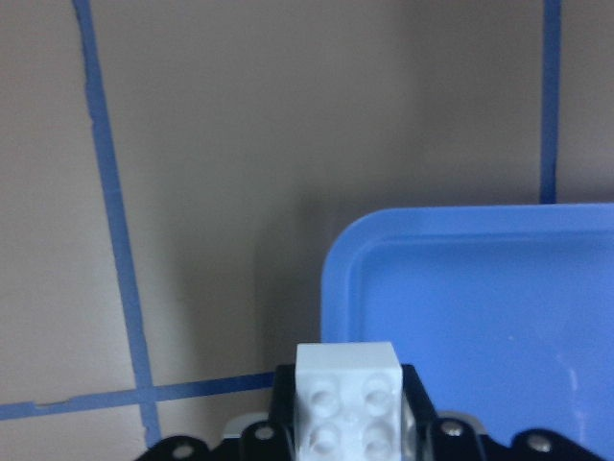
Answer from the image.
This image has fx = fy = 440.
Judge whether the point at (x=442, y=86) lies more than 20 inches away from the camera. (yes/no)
No
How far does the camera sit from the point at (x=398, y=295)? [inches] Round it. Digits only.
10
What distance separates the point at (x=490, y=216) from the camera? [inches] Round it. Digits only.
9
